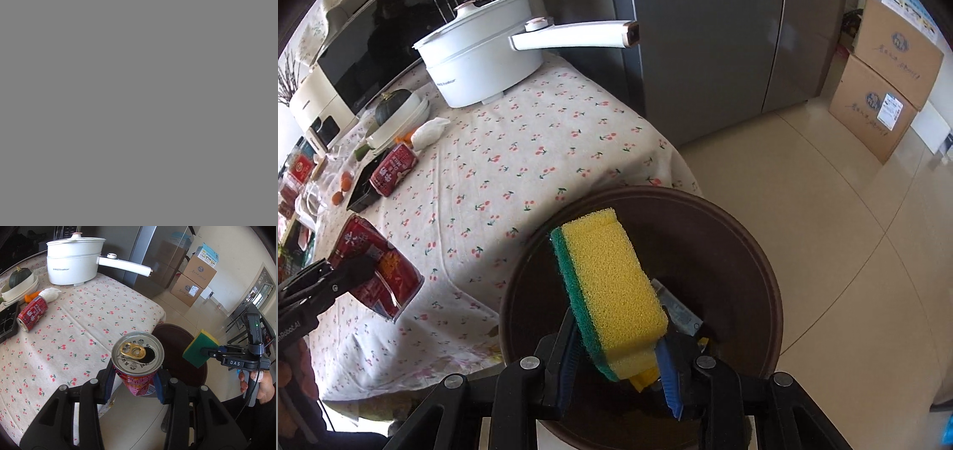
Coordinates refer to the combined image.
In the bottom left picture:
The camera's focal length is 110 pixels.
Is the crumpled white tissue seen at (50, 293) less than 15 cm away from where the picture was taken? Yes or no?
no
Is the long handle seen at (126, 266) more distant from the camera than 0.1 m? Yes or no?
yes
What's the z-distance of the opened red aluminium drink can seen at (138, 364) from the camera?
9.0 cm, roughly.
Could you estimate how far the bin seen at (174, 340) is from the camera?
Close to 40.7 cm.
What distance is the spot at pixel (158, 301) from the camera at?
96.3 cm, roughly.
